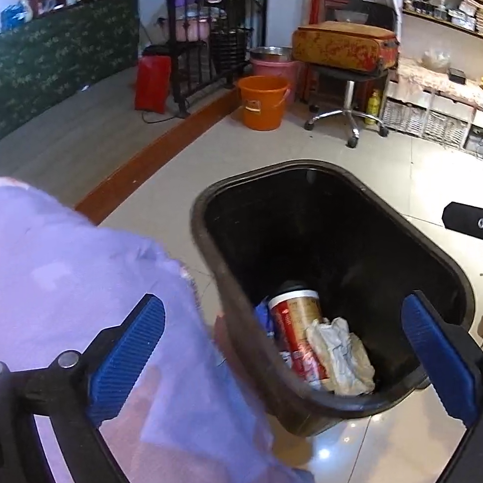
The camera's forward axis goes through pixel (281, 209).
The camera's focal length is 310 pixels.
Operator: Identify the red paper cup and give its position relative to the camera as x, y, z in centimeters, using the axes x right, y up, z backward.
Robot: [2.0, -17.8, -41.4]
